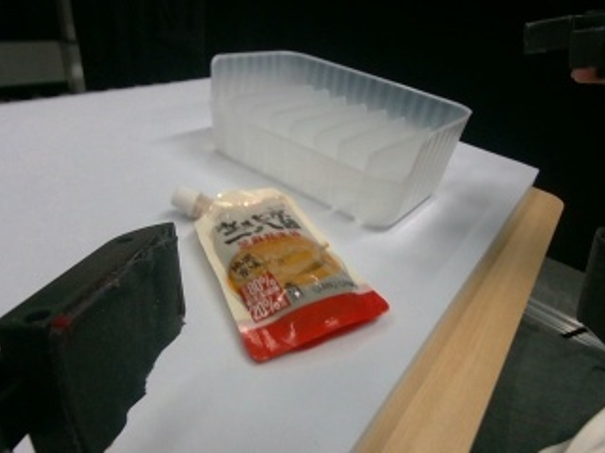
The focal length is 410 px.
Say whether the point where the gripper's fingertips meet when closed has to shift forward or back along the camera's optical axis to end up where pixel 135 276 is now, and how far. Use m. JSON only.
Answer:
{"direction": "back", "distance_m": 0.034}

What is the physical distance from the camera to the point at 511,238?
402 millimetres

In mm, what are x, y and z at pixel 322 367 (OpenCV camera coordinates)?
(11, 78, 227)

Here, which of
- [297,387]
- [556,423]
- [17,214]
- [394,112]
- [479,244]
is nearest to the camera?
[297,387]

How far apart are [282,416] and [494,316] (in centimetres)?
18.8

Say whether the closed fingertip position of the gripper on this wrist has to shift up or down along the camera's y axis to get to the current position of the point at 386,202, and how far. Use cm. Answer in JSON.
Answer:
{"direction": "up", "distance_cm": 2.7}

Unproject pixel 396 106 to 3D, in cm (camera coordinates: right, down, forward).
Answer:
(10.0, -12.8, 43.1)

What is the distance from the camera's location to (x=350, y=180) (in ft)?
1.098

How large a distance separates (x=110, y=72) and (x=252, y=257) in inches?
95.75

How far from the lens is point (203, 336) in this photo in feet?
0.777

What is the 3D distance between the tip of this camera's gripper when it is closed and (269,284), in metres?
0.152

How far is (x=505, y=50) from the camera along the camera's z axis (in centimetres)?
103.6

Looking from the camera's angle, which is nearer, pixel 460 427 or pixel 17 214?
pixel 460 427

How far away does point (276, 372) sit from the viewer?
22.1 cm

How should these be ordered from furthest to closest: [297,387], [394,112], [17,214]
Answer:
1. [394,112]
2. [17,214]
3. [297,387]

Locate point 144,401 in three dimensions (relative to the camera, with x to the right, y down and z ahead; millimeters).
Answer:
(-74, 83, 201)

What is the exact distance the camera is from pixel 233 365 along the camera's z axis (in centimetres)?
22.3

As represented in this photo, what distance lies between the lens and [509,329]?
29.2 cm

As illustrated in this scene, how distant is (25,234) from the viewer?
294 mm

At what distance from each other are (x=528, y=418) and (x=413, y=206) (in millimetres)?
193

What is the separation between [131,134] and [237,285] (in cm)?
27.4

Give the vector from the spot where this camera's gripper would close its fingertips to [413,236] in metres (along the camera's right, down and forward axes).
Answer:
(0.076, 0.001, 0.238)

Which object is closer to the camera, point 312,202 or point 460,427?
point 460,427

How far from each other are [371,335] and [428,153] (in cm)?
16.1

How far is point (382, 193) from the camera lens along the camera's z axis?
0.325 meters

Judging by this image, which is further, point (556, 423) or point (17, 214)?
point (17, 214)
